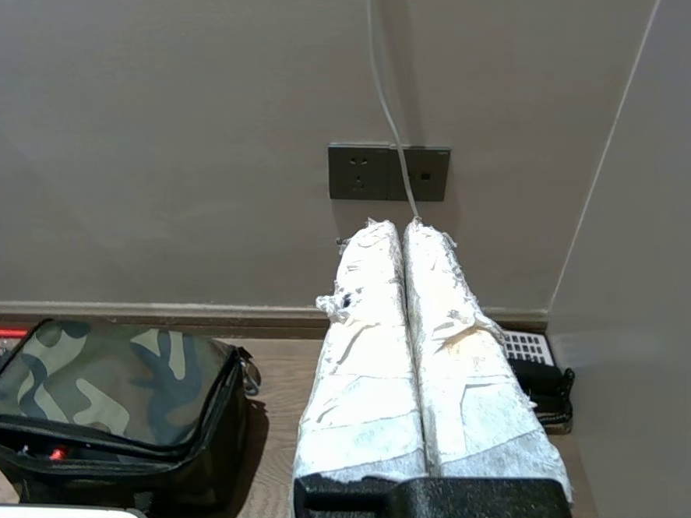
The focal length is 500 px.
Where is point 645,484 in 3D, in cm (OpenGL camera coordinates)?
(37.8, -28.4, -61.7)

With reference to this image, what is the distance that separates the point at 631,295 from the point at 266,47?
57.9 cm

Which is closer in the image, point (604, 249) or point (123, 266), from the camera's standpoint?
point (604, 249)

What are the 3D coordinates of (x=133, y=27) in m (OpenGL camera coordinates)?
(-0.268, 0.293, -0.649)

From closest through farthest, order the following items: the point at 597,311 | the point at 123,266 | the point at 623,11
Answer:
the point at 623,11 → the point at 597,311 → the point at 123,266

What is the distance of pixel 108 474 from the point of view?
2.057 ft

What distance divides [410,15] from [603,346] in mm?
536

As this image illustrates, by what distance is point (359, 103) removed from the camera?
2.303 feet

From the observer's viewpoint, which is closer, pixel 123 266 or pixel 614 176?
pixel 614 176

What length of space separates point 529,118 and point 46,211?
772 millimetres

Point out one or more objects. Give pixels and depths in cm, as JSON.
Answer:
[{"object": "camouflage bag", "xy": [113, 377], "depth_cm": 71.1}]

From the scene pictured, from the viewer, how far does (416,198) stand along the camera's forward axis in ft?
2.59

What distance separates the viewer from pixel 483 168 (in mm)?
761

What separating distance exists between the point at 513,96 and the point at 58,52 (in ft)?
2.00

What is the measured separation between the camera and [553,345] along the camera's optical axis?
3.042 ft

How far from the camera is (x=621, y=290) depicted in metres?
0.69

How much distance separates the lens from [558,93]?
686mm

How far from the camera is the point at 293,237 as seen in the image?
858mm
